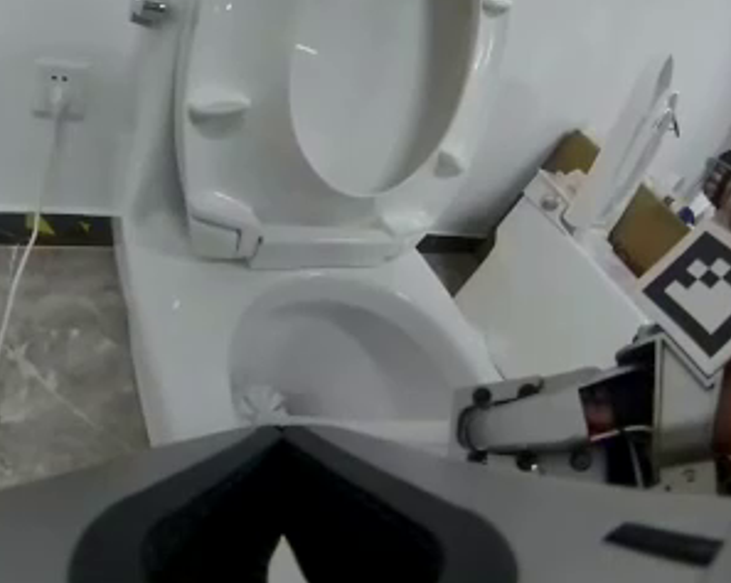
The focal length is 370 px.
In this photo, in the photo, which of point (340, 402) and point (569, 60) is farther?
point (569, 60)

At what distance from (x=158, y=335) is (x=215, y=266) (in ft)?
0.304

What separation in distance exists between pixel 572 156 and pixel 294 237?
128.8 centimetres

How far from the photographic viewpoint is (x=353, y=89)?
13.81 inches

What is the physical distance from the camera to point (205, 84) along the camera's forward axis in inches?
8.54

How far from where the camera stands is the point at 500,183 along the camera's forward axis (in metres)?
1.291

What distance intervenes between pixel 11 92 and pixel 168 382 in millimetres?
561

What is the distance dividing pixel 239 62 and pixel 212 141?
0.212ft

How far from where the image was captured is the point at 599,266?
902 millimetres

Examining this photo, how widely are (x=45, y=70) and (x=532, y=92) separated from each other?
3.920 feet

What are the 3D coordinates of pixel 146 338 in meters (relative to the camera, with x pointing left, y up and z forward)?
(0.157, -0.038, 0.239)

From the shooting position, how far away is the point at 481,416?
22.8 cm

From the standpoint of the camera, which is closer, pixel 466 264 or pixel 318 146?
pixel 318 146

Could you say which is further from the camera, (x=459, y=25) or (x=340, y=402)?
(x=340, y=402)

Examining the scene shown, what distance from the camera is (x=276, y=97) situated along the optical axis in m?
0.252

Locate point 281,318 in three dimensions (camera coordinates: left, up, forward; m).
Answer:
(0.098, -0.034, 0.437)

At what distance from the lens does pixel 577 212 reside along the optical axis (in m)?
0.910

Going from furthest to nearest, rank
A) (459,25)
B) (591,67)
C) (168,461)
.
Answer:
(591,67)
(459,25)
(168,461)

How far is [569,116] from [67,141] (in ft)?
4.808

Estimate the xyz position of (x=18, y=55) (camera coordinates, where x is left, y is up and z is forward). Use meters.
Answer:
(0.492, 0.346, 0.318)

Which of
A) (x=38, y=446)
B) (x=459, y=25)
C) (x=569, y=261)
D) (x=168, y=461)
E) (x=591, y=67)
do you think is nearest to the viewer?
(x=168, y=461)

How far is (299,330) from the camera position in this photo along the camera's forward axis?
466 mm

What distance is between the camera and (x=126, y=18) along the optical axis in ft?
1.239
